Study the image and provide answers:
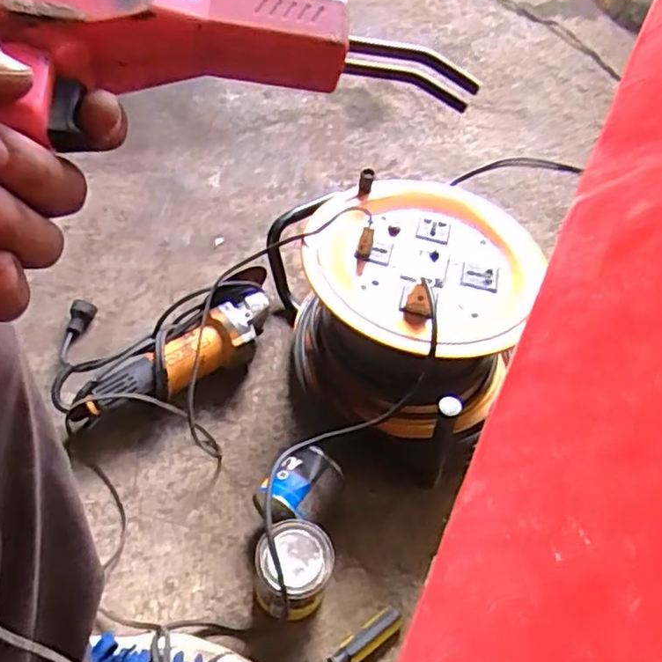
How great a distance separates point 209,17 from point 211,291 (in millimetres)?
567

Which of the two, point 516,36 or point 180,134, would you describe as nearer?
point 180,134

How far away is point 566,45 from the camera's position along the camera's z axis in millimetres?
1650

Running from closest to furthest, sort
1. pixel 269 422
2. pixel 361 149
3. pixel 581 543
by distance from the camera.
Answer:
pixel 581 543, pixel 269 422, pixel 361 149

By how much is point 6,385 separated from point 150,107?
107.6 centimetres

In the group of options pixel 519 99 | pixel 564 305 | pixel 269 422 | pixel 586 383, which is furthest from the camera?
pixel 519 99

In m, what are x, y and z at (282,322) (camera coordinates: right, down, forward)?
(-0.070, -0.012, 0.906)

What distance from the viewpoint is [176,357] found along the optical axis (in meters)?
0.760

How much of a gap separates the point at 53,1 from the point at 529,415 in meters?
0.214

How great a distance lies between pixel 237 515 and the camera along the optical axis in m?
0.706

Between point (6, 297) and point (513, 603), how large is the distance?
184mm

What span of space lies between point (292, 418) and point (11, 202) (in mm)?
627

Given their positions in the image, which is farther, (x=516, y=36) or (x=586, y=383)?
(x=516, y=36)

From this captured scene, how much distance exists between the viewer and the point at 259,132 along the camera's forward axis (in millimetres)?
1242

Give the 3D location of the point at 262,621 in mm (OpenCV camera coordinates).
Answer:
(-68, 289, 638)

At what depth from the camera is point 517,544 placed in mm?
162

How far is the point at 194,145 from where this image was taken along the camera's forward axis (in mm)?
1183

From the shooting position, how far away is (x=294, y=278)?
0.953 meters

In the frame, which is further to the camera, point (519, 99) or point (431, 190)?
point (519, 99)

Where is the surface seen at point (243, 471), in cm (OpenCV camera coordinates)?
(-10.2, 16.3, 74.2)

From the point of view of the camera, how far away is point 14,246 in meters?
0.211

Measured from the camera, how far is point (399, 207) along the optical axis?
803 millimetres

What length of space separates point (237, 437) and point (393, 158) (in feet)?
2.200
